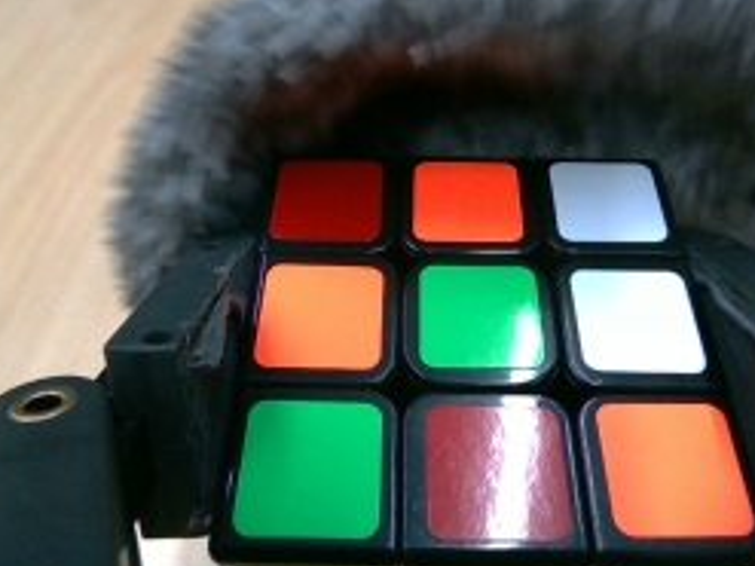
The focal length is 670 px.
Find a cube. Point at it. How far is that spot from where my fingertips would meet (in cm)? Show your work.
Where the fingertips would meet: at (478, 302), depth ≈ 11.2 cm
Cube: at (490, 368), depth ≈ 8.4 cm
Forward = object depth - fingertip depth = 8.4 - 11.2 = -2.8 cm
Right of the fingertips ≈ -0.1 cm
Down from the fingertips ≈ 0.8 cm
Total distance = √(forward² + right² + down²) = √((-2.8)² + (-0.1)² + 0.8²) = 2.9 cm
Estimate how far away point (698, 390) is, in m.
0.08
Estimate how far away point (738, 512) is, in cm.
7.4
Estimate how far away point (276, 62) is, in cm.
10.1
